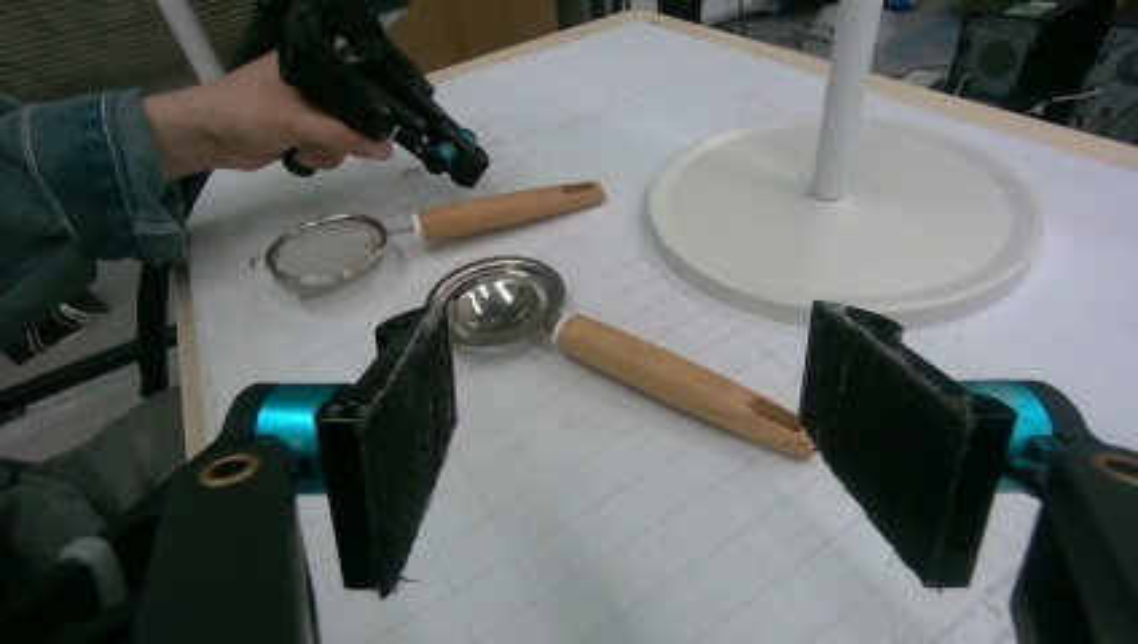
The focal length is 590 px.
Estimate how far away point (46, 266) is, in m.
0.35
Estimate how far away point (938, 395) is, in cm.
7.1
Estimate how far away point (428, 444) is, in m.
0.09
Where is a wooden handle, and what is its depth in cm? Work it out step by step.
Pixel: (613, 352)
Endpoints: (676, 407), (695, 366)
Apparent size = √((695 - 676)² + (407 - 366)²) = 45 px
Real size ≈ 1.9 cm
Depth = focal length · real size / apparent size = 590 · 1.9 / 45 = 24.9 cm
